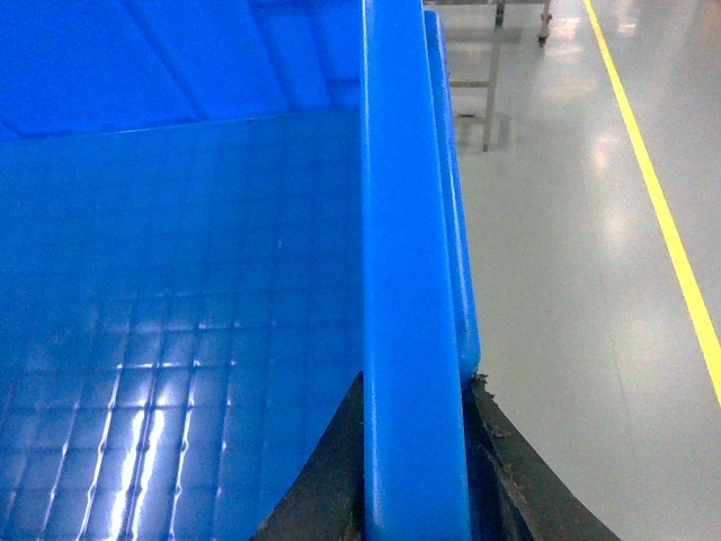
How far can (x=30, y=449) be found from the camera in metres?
0.24

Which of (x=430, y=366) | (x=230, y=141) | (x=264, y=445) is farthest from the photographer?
(x=230, y=141)

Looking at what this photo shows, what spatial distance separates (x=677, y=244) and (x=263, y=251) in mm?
1899

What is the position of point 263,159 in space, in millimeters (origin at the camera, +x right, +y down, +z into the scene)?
(-67, -76, 288)

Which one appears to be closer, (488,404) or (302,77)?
(488,404)

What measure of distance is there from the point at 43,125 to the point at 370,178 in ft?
1.06

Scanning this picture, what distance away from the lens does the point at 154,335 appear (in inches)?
10.07

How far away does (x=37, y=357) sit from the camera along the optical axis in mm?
259

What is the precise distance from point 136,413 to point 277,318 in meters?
0.09

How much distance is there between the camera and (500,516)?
6.7cm

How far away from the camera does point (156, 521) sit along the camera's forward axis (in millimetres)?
217

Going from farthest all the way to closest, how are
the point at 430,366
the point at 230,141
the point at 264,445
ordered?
the point at 230,141 > the point at 264,445 > the point at 430,366

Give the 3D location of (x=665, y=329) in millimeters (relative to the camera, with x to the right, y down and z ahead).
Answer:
(905, 155, 1380)

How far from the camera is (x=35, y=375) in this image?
0.26m

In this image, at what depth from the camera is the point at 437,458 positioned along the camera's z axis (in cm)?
6.7

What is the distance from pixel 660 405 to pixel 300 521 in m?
1.39

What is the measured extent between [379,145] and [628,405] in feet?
4.38

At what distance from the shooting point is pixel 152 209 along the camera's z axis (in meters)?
0.29

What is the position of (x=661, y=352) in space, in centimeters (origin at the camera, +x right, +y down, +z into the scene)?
(86.0, 21.5, 132.7)

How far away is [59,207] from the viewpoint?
294 mm

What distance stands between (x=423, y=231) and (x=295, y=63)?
0.23m

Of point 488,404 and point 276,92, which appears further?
point 276,92

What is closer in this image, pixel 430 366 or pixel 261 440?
pixel 430 366
